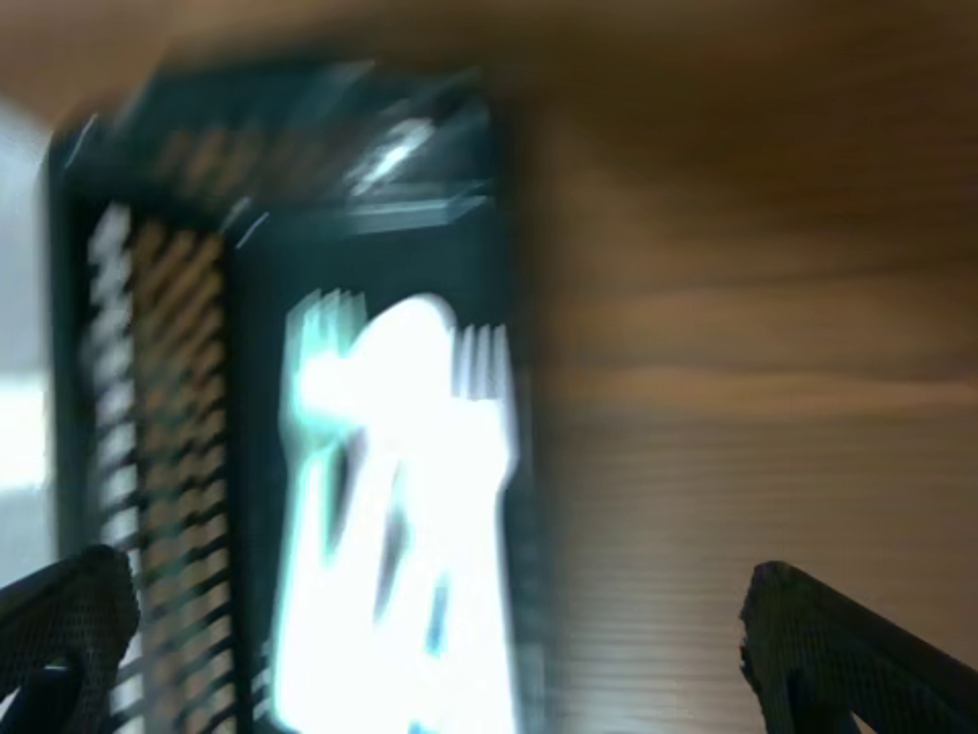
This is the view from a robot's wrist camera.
### how much distance between gripper fingers and the black basket seen at (225, 213)
(Unit: meters)
The gap from the gripper tips to the black basket seen at (225, 213) is around 0.181 m.

